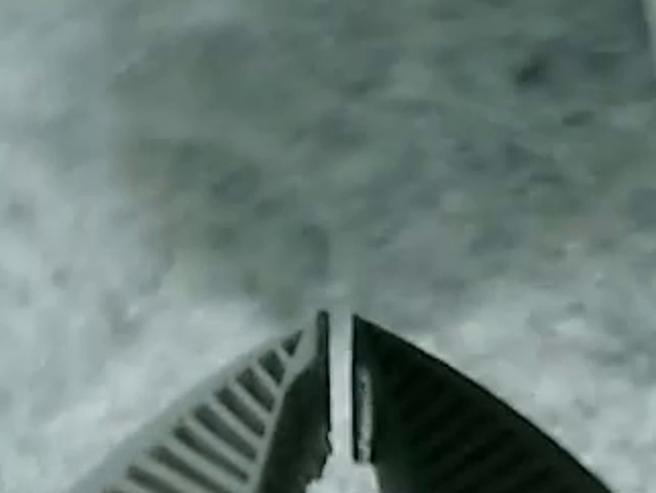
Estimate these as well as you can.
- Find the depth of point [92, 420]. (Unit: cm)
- It's 13.6 cm away.
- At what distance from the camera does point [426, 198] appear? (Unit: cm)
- The camera is 11.7 cm from point [426, 198].
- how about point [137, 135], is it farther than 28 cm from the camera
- Nope
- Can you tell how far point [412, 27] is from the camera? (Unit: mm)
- 108 mm.
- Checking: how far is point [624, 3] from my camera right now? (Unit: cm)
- I'd say 10.4 cm.
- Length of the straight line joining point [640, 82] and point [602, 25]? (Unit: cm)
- Roughly 0.9 cm in a straight line.
